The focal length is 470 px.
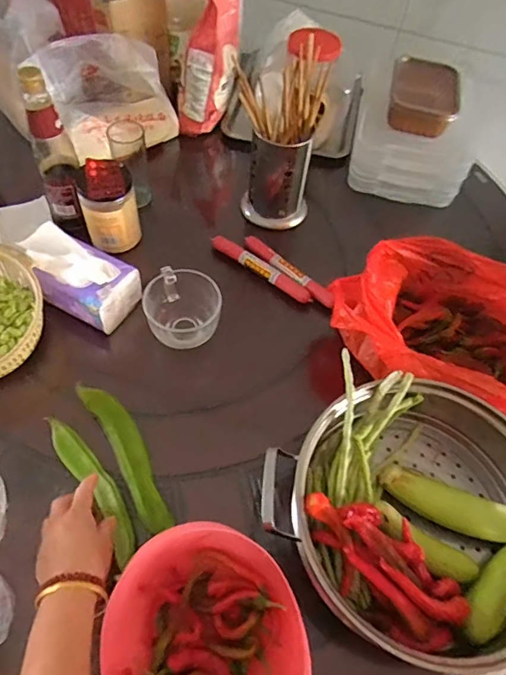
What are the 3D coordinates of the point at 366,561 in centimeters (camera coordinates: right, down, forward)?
(11.5, 22.8, 48.4)

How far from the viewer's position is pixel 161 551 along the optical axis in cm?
50.1

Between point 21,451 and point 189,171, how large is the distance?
2.204 feet

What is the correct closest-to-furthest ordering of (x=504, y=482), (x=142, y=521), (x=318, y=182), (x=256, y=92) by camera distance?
(x=142, y=521) → (x=504, y=482) → (x=256, y=92) → (x=318, y=182)

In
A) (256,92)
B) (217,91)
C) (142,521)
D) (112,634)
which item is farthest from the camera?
(217,91)

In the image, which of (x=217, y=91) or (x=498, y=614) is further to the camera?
(x=217, y=91)

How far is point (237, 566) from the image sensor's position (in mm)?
499

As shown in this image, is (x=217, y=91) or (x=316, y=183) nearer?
(x=217, y=91)

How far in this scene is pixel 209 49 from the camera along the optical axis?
820 mm

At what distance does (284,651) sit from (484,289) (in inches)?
19.90

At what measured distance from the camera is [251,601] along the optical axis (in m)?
0.47

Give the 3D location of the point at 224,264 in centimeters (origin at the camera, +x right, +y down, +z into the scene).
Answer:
(-4.7, -12.2, 79.0)

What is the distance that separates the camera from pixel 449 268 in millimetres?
667

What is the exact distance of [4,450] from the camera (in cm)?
60.3

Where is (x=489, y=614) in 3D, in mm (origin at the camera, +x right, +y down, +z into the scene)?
(249, 292, 501)

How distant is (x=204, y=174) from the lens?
103.3 centimetres

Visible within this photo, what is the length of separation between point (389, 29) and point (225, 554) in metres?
1.22

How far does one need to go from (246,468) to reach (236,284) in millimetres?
307

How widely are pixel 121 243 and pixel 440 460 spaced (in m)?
0.57

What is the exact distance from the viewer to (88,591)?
40.8cm

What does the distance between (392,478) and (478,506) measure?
4.20 inches

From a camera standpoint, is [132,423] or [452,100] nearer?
[132,423]

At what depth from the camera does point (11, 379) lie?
65.1 cm
